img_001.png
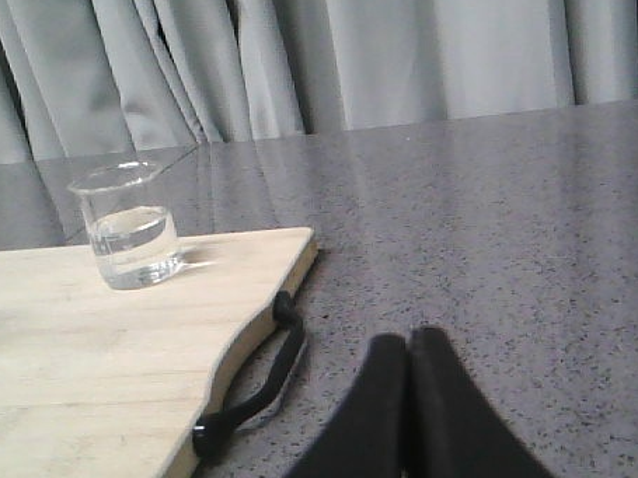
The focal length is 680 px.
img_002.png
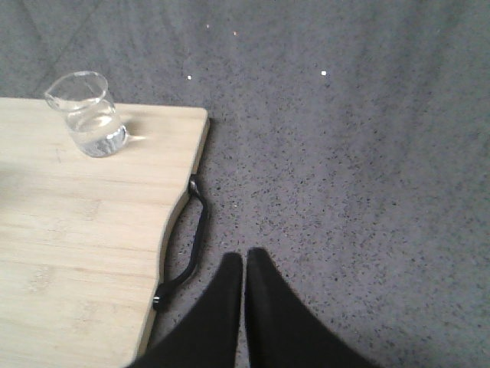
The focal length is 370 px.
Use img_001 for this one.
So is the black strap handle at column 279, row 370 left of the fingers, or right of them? left
